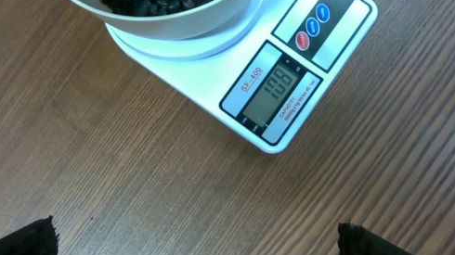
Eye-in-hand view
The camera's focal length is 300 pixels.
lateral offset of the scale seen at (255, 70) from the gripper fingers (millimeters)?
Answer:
right: 41 mm
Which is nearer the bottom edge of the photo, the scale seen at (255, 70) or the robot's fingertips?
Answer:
the robot's fingertips
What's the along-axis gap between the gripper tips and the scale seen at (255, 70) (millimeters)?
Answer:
166 mm
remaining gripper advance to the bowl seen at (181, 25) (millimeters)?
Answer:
119 mm
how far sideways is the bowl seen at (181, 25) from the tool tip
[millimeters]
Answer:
left: 13 mm
